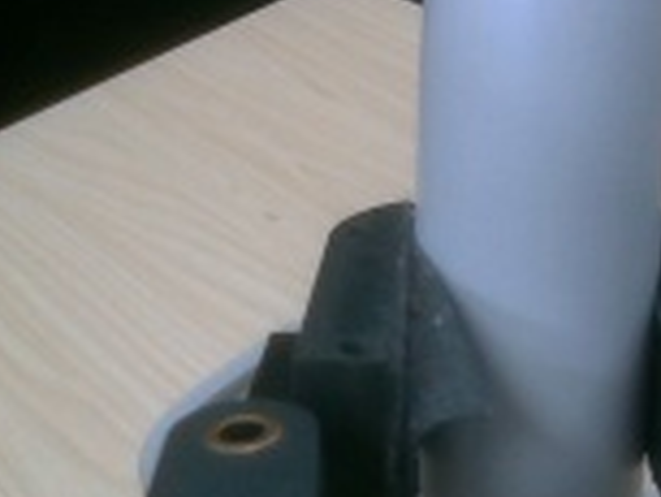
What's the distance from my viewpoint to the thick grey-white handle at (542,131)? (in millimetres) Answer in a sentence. The distance from the camera to the thick grey-white handle at (542,131) is 83 millimetres.
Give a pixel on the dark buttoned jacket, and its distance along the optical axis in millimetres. This photo doesn't show any dark buttoned jacket.
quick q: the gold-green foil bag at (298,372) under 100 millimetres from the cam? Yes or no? The camera can't see the gold-green foil bag from here.
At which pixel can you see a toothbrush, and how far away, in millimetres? I can't answer that: there isn't a toothbrush in the photo.
